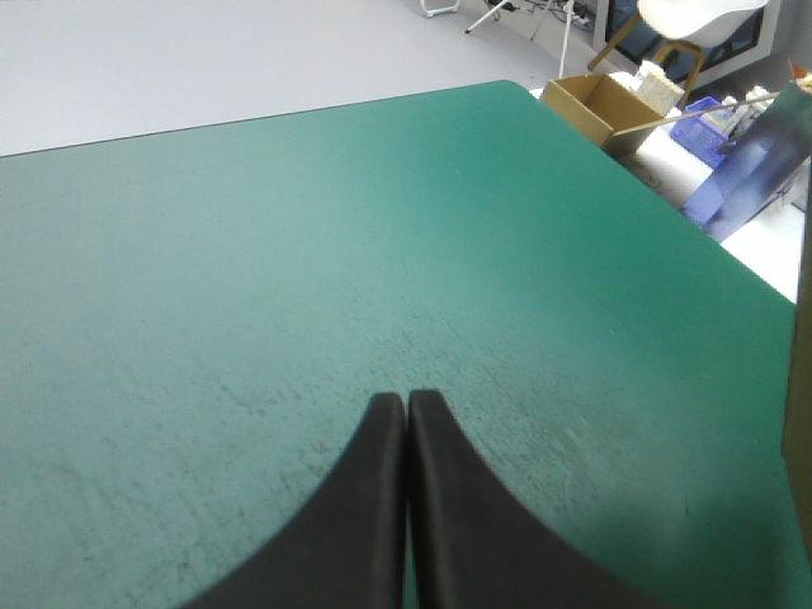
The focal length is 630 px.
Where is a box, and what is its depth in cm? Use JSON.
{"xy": [571, 98], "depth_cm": 134.6}
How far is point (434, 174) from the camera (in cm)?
70.1
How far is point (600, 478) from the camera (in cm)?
47.1
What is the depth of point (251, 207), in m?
0.547
